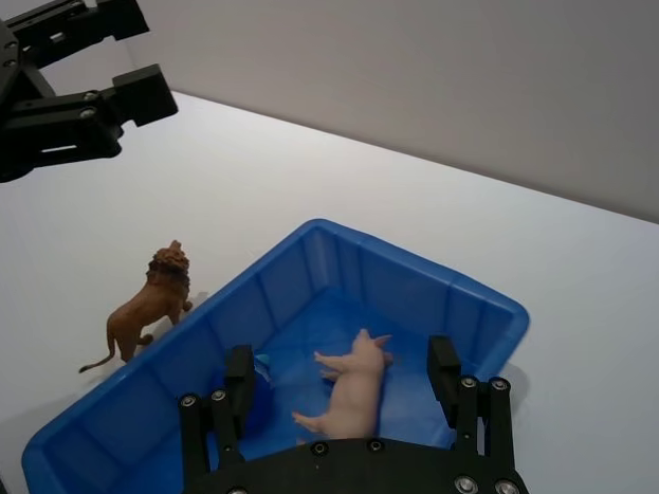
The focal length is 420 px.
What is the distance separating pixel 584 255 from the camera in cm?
36.8

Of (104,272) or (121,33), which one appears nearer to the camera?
(121,33)

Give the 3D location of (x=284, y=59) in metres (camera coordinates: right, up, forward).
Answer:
(-0.064, 0.263, 0.584)

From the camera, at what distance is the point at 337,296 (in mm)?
360

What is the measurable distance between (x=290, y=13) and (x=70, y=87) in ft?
1.671

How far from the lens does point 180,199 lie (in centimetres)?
52.0

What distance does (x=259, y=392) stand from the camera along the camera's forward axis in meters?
0.272

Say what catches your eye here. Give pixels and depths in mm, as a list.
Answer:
- reddish-brown lion doll (145,307): 327 mm
- blue box (415,267): 284 mm
- pale pink pig doll (353,397): 264 mm

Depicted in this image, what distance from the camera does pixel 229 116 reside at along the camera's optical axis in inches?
26.82

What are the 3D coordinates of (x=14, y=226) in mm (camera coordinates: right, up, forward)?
(-401, 26, 523)

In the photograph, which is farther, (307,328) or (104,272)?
(104,272)

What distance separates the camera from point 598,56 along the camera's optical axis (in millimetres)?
353

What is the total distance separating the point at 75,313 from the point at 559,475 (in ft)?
1.378

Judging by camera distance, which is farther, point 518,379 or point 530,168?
point 530,168

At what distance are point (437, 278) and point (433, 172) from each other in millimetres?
250

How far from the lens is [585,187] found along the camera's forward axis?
42.1cm

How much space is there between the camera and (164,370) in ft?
0.876

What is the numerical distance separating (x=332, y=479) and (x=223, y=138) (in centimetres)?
59.5
